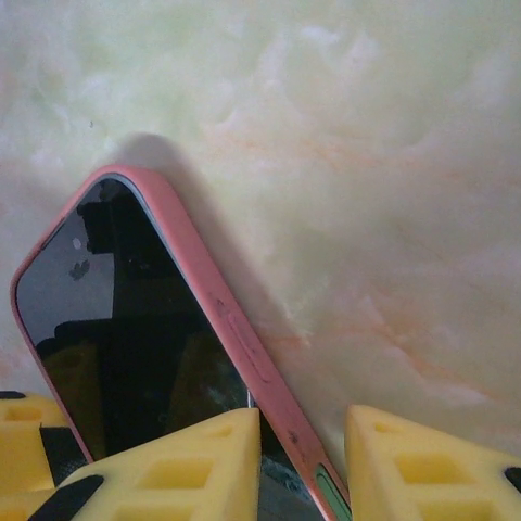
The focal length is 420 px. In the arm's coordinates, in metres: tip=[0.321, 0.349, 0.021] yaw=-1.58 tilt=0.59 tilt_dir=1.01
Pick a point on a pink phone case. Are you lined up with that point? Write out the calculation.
Pink phone case: at (239, 337)
Where the gripper would land: (309, 421)
Error right in the image ≈ -0.016 m
Error up in the image ≈ 0.018 m
Image right, in the arm's axes = (cos(yaw), sin(yaw)) = (cos(-1.58), sin(-1.58)) = (-0.009, -1.000)
Image up, in the arm's axes = (-sin(yaw), cos(yaw)) = (1.000, -0.009)
Move = error right × image right + error up × image up = -0.016 × (-0.009, -1.000) + 0.018 × (1.000, -0.009) = (0.018, 0.016) m
Goal = tip + move = (0.321, 0.349) + (0.018, 0.016) = (0.339, 0.365) m
Length of the move = √(0.018² + 0.016²) = 0.024 m
Lined up (within 0.02 m)? 0.024 ≥ 0.02, so no
